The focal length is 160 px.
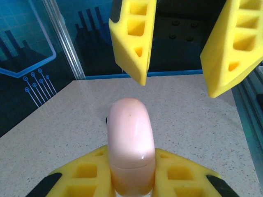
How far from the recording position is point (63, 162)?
1.245 ft

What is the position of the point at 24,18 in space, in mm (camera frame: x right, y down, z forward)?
(-415, -311, 615)

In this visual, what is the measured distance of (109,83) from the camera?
713mm

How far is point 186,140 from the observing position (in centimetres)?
35.7

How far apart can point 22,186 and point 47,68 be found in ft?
1.653

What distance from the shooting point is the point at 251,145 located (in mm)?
320

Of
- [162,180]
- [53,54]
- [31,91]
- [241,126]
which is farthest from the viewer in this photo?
[53,54]

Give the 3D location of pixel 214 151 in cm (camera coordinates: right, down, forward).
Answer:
(16.7, 10.6, 31.8)

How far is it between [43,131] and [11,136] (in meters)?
0.119

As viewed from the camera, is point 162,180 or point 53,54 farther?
point 53,54

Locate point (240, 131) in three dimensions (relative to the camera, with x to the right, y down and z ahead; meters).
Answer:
(0.238, 0.072, 0.343)

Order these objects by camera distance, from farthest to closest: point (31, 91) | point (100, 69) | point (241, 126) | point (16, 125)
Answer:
point (100, 69) > point (31, 91) > point (16, 125) > point (241, 126)

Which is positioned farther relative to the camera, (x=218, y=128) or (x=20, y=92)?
(x=20, y=92)

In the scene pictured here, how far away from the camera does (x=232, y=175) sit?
27.2 cm

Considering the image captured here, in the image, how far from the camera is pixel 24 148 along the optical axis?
1.500ft

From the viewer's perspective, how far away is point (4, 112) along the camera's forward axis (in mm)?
546

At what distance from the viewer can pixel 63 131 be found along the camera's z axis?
0.483 meters

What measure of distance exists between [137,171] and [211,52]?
8.8cm

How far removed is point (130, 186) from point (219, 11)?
12.0 cm

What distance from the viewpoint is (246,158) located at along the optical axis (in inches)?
11.49

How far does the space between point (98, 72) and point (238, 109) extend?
64.2cm

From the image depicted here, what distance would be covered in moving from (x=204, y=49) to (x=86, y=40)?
72.8 centimetres

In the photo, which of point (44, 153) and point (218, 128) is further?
point (44, 153)
